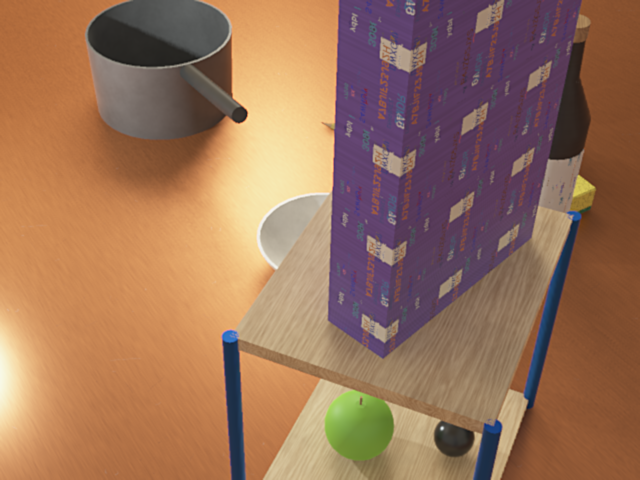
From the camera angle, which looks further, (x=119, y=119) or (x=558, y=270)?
(x=119, y=119)

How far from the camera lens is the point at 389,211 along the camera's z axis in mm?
644

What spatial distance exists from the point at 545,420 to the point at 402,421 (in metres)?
0.149

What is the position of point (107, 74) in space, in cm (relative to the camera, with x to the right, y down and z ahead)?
(-28.3, -22.0, 132.2)

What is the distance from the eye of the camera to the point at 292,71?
4.950 feet

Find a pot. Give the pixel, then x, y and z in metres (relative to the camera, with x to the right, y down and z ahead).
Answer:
[163,89], at (-0.207, -0.199, 1.314)

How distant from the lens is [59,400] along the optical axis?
102.1cm

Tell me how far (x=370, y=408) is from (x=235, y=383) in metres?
0.196

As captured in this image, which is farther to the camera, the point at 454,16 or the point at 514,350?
the point at 514,350

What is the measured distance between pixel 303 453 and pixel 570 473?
260mm

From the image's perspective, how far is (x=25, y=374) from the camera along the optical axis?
41.21 inches

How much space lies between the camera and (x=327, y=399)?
3.322 ft

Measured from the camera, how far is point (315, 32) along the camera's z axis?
159.9cm

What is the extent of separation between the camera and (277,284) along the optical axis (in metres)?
0.790

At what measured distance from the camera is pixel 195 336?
1.092 metres

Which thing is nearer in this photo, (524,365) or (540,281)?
(540,281)

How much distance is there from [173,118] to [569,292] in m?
0.572

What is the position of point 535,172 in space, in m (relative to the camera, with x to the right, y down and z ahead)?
(0.169, -0.053, 0.777)
